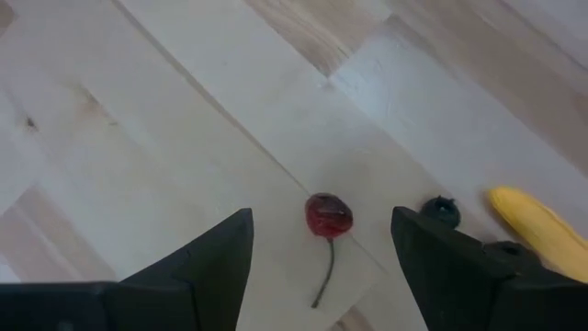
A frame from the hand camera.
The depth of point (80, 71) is 154 mm.
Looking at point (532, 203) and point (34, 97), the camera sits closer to point (532, 203).
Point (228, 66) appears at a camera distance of 145 mm.
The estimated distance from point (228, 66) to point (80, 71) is 79 mm.
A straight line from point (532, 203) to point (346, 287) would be 83 mm long.
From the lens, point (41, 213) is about 151 mm away.
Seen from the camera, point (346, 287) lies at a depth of 132 mm.
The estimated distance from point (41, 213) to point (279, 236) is 123 mm.
